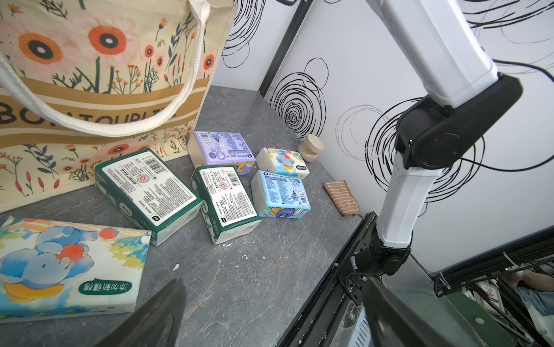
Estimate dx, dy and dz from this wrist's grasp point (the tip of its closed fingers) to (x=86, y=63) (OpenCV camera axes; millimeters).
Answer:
(-189, -156, 99)

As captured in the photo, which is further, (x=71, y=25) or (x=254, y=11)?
(x=254, y=11)

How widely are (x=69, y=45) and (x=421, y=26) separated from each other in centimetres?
36.1

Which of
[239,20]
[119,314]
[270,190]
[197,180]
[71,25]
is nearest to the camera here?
[71,25]

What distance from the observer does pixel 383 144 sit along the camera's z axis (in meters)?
0.701

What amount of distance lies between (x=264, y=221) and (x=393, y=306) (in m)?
0.406

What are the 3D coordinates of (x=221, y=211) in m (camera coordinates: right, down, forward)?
(-0.098, 0.061, 0.352)

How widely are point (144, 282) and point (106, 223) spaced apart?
10.7 centimetres

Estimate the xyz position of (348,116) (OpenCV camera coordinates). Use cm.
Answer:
(28.9, -21.7, 75.7)

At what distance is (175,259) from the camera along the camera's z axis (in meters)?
0.322

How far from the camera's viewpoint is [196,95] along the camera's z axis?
14.97 inches

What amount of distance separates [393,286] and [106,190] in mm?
714

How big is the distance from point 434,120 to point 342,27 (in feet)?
2.022

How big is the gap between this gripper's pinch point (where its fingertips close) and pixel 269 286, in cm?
31.8

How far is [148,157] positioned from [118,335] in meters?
0.342

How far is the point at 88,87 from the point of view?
213 mm

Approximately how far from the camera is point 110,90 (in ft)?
0.761

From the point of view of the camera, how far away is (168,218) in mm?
299

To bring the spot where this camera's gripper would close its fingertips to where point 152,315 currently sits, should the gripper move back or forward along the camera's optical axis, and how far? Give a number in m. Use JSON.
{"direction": "back", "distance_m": 0.025}

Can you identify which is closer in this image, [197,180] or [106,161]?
[106,161]

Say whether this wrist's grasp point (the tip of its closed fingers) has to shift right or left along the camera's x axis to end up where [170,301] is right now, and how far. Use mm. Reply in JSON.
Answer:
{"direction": "left", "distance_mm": 44}

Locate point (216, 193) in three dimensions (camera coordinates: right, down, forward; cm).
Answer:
(-11.1, 3.2, 36.9)

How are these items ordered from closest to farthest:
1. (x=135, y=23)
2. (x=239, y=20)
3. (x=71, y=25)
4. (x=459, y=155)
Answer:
(x=71, y=25)
(x=135, y=23)
(x=459, y=155)
(x=239, y=20)

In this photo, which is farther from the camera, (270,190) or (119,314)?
(270,190)

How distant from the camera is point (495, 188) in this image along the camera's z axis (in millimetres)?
554

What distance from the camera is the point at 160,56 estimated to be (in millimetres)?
249

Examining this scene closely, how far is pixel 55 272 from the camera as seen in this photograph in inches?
8.00
